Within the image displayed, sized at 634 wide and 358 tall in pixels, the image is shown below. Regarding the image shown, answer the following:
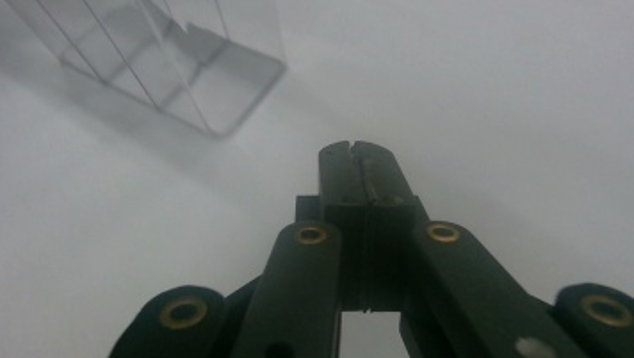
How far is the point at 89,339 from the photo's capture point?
0.15m

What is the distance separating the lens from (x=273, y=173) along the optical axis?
0.18 m

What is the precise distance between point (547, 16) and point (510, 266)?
0.500 feet

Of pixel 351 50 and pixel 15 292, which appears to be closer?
pixel 15 292

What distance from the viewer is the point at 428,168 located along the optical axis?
171mm

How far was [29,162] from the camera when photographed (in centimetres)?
19.1

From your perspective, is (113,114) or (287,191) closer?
(287,191)

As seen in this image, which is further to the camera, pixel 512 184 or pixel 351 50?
pixel 351 50

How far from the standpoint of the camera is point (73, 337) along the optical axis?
147 millimetres

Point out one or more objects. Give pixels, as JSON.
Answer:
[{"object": "box", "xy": [162, 45]}]

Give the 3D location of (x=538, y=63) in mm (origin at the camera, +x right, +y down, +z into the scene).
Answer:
(115, -60, 197)

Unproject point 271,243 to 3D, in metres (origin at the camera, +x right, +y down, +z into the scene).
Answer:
(-0.018, 0.026, 0.159)

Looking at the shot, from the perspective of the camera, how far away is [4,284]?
0.524 ft

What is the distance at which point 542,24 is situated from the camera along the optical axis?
21.1 cm

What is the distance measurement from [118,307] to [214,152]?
0.08m

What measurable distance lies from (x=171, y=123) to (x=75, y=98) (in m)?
0.06

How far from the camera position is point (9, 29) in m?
0.25

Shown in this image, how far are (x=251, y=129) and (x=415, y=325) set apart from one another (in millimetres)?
136
